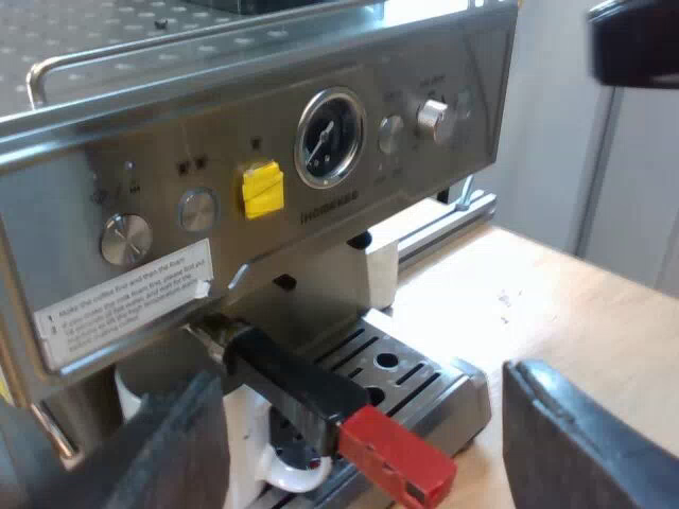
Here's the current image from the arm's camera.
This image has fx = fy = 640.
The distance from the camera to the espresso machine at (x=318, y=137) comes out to 286 mm.
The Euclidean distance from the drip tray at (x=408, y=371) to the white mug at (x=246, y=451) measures 168 mm.
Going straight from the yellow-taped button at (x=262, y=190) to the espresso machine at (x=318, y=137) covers 44 mm.
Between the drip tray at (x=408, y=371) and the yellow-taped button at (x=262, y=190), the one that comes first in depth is the yellow-taped button.
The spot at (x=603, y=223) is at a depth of 1379 mm.
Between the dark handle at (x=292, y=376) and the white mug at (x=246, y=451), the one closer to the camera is the dark handle.
